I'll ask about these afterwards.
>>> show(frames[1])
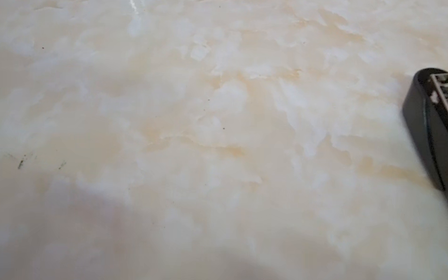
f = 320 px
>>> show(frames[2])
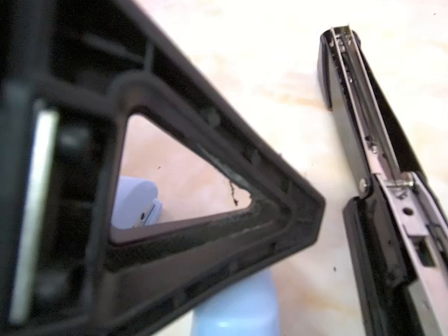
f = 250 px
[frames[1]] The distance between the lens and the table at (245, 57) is 24.1 centimetres.
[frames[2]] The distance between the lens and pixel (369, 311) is 8.9 centimetres.
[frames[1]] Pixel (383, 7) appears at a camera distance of 25.8 centimetres.
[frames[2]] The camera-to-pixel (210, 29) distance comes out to 30.9 centimetres.
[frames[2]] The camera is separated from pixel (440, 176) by 12.8 centimetres.
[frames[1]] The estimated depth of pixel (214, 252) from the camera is 16.1 centimetres.
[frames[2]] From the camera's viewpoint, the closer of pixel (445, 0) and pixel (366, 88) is pixel (366, 88).
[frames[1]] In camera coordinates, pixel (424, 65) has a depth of 21.5 centimetres.
